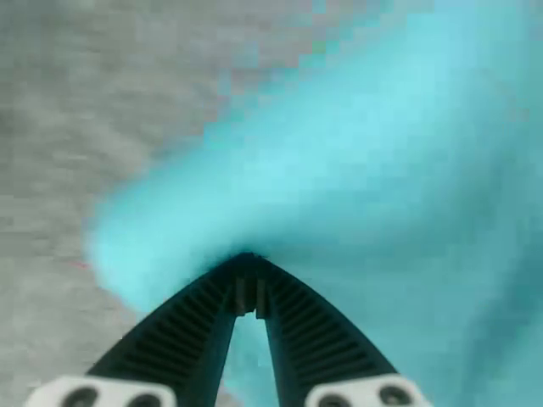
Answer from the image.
Operator: What distance is the spot at pixel x=87, y=259 from the camera at?
Robot: Around 5.9 inches
Operator: Tell me the distance from the camera to the spot at pixel x=220, y=304.
Robot: Around 4.2 inches
Operator: For this image, determine the depth of the spot at pixel x=371, y=197.
Robot: Around 5.3 inches
Operator: 10 inches: is the spot at pixel x=2, y=327 farther than that from the camera? True or false?
Robot: False
